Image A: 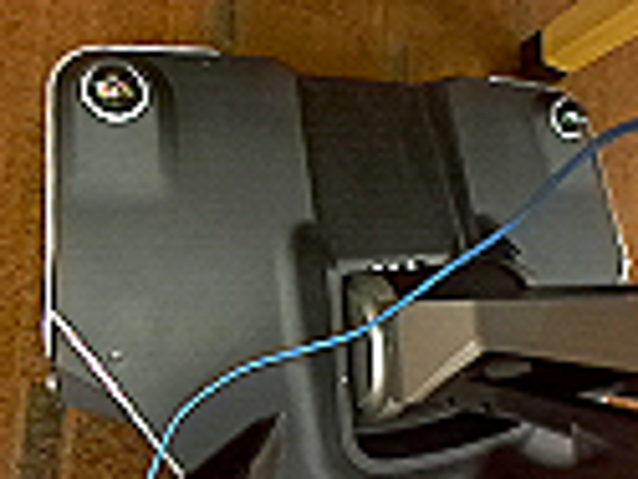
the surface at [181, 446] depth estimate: 39 centimeters.
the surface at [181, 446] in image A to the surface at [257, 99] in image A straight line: 33 centimeters.
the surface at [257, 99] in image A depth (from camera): 47 centimeters.
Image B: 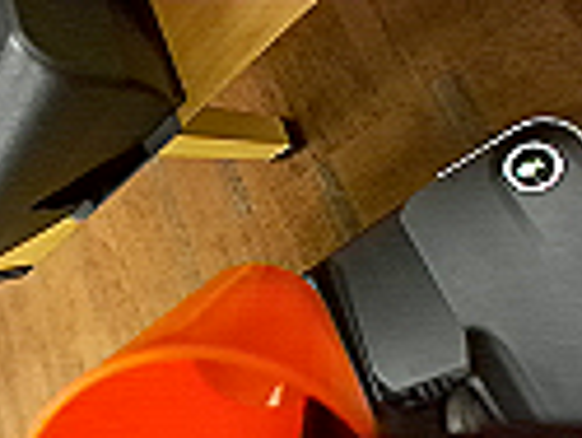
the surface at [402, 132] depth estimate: 86 centimeters.
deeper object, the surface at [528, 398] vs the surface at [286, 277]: The surface at [528, 398].
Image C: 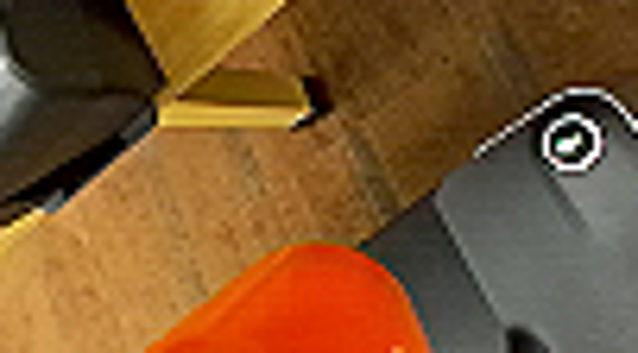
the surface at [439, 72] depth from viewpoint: 95 centimeters.
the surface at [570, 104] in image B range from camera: 68 centimeters.
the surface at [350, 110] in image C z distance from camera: 108 centimeters.
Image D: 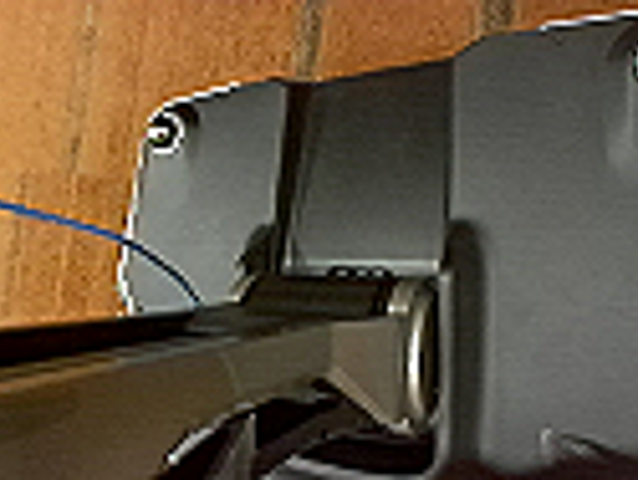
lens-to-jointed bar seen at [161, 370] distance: 17 centimeters.
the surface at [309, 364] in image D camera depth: 25 centimeters.
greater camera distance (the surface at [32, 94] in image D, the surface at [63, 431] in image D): The surface at [32, 94] in image D.
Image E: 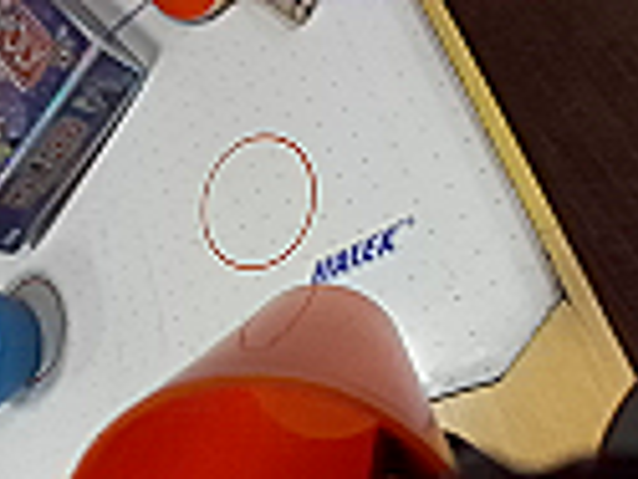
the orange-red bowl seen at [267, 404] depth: 14 centimeters.
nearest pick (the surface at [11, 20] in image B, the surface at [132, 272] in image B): The surface at [11, 20] in image B.
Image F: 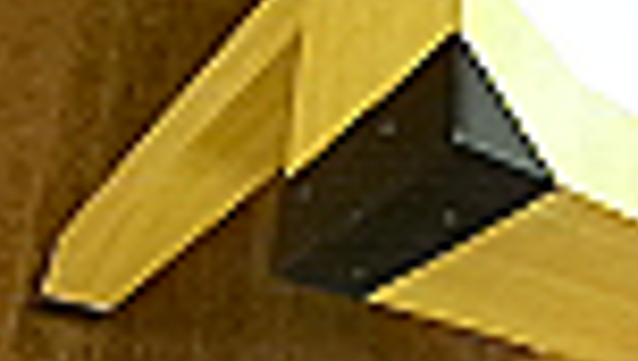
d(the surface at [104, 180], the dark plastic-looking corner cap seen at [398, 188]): 84 centimeters.
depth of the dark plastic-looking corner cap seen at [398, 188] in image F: 29 centimeters.
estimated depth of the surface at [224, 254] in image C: 138 centimeters.
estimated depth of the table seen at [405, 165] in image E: 34 centimeters.
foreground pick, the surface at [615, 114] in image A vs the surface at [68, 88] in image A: The surface at [68, 88] in image A.
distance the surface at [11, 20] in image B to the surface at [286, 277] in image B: 12 centimeters.
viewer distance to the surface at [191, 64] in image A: 46 centimeters.
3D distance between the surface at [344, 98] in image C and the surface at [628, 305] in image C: 68 centimeters.
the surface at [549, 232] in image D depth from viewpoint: 38 centimeters.
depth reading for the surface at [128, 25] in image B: 17 centimeters.
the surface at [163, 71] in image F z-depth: 120 centimeters.
